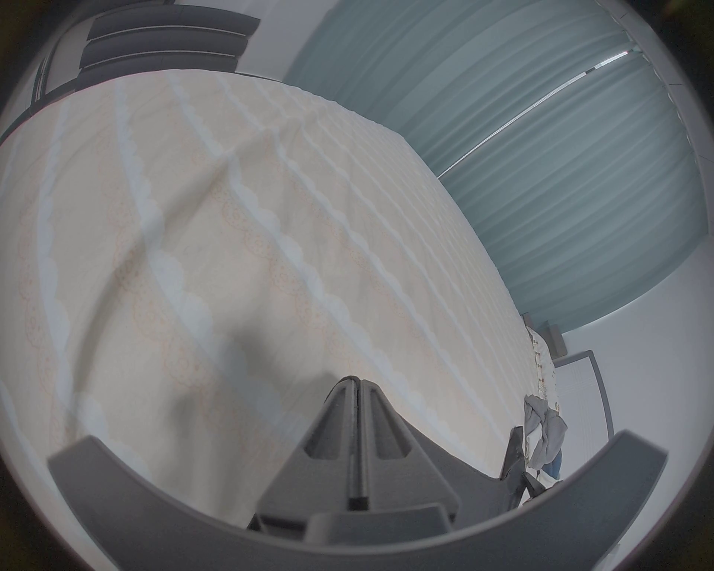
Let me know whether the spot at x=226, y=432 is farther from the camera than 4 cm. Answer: Yes.
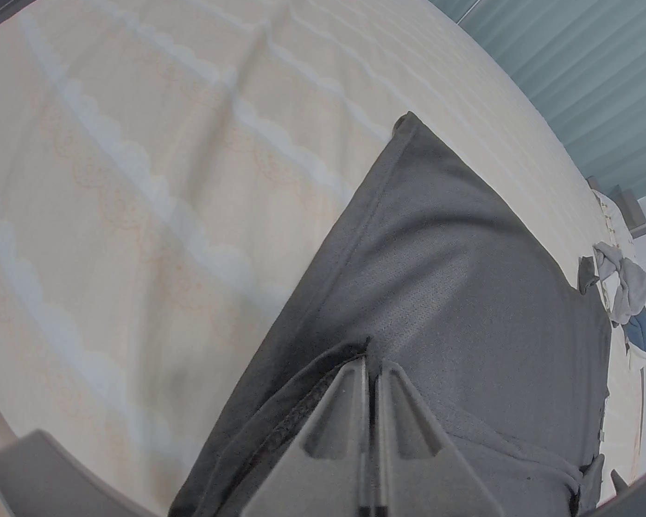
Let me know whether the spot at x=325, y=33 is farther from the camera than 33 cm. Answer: No.
